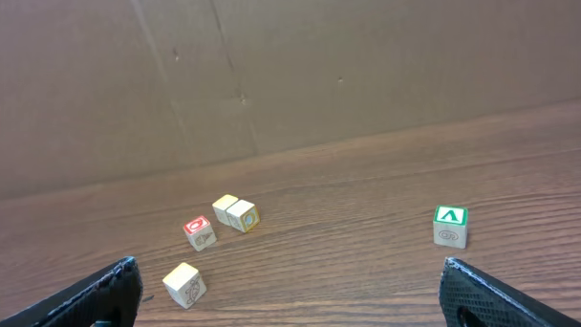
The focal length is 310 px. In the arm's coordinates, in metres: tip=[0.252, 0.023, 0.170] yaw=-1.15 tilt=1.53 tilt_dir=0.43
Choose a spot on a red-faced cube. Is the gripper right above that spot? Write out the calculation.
Red-faced cube: at (199, 229)
Where the gripper would land: below the picture
Offset right in the picture ≈ -0.158 m
Offset up in the picture ≈ 0.254 m
Picture right, in the arm's axes = (cos(yaw), sin(yaw)) = (cos(-1.15), sin(-1.15)) = (0.408, -0.913)
Picture up, in the arm's axes = (-sin(yaw), cos(yaw)) = (0.913, 0.408)
Move = offset right × picture right + offset up × picture up = -0.158 × (0.408, -0.913) + 0.254 × (0.913, 0.408) = (0.167, 0.248) m
New position = tip + move = (0.252, 0.023) + (0.167, 0.248) = (0.419, 0.271) m
Length of the move = √(0.167² + 0.248²) = 0.299 m
Lined up (within 0.02 m)? 0.299 ≥ 0.02, so no
